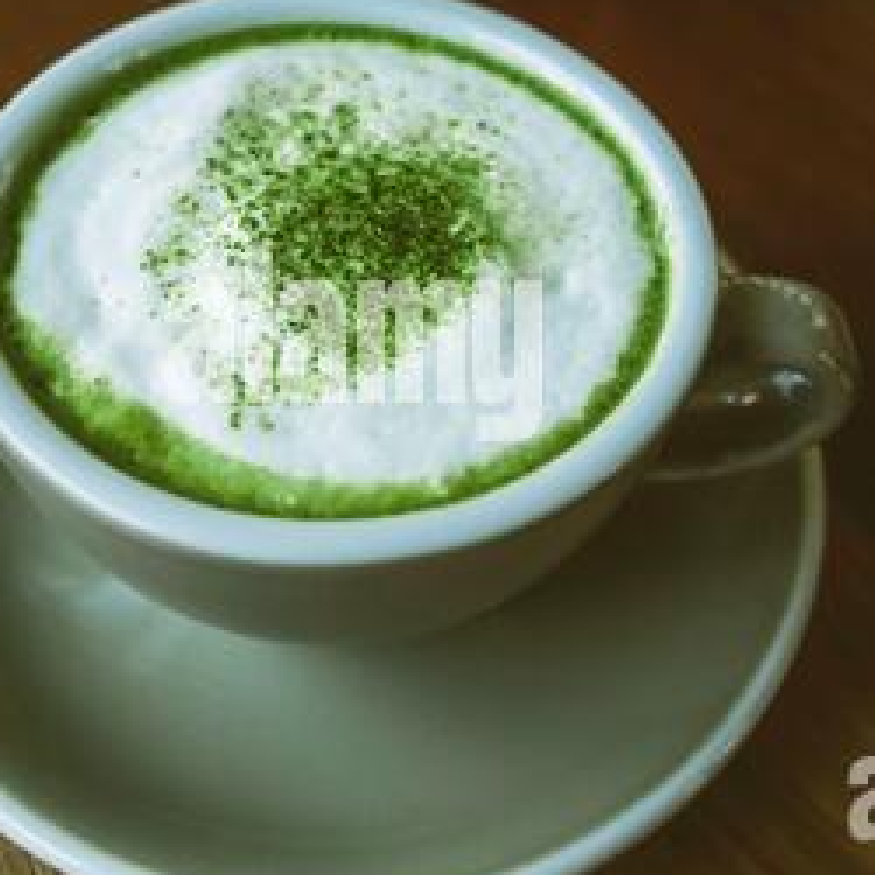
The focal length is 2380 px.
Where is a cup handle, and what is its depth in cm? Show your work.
Pixel: (764, 379)
Endpoints: (691, 477), (824, 295)
Apparent size = √((824 - 691)² + (477 - 295)²) = 225 px
Physical size ≈ 3.6 cm
Depth = focal length × physical size / apparent size = 2380 × 3.6 / 225 = 38.1 cm
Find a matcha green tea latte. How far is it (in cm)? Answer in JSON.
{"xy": [330, 271], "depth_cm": 37.5}
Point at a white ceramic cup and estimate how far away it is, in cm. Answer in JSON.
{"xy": [442, 551], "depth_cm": 33.7}
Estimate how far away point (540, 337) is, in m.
0.366
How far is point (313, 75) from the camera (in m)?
0.406
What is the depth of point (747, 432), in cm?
37.9
